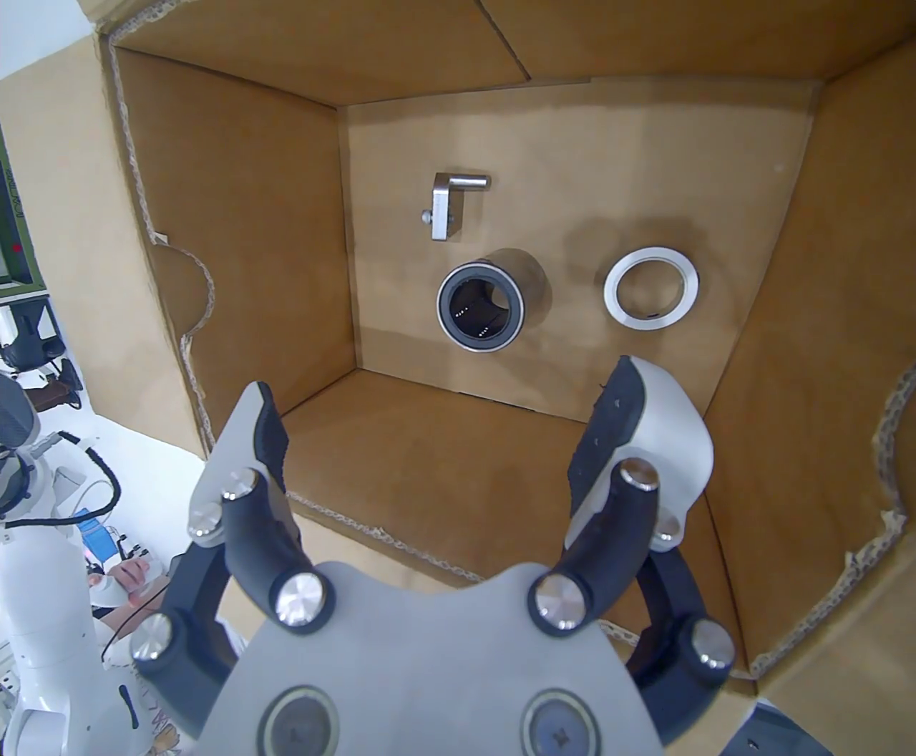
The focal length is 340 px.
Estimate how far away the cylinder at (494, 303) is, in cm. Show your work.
Real size ≈ 4.8 cm
Edges: (476, 259), (510, 342)
Size in pixels = √((510 − 476)² + (342 − 259)²) = 90 px
Depth = focal length × real size / size in pixels = 340 × 4.8 / 90 = 18.1 cm
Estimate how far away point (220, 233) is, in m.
0.19
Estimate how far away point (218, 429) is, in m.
0.21
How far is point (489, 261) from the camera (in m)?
0.18
